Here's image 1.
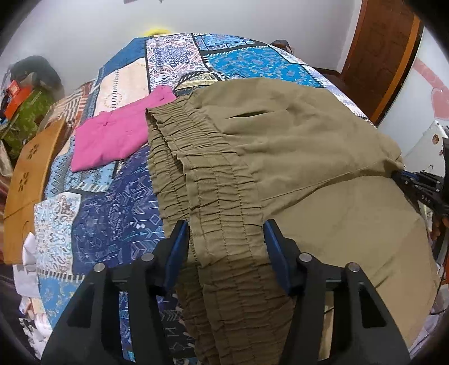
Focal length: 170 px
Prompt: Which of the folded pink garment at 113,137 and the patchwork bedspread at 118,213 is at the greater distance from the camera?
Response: the folded pink garment

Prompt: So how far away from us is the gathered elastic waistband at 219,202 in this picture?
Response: 11.7 cm

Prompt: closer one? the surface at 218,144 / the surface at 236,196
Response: the surface at 236,196

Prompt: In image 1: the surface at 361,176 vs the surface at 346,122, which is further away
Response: the surface at 346,122

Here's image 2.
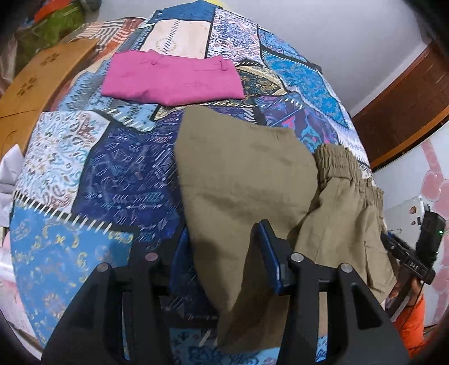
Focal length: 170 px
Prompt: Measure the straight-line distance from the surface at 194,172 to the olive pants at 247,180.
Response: 3.9 cm

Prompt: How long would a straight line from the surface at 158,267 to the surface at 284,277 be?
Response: 5.7 cm

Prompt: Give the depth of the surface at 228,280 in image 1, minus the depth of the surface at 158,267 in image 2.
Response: 2.5 cm

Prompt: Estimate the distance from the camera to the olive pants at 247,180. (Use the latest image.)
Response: 12.6 cm

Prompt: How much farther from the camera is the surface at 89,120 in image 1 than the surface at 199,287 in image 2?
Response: 21.5 cm

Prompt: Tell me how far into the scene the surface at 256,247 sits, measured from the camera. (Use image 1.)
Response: 10.1 cm

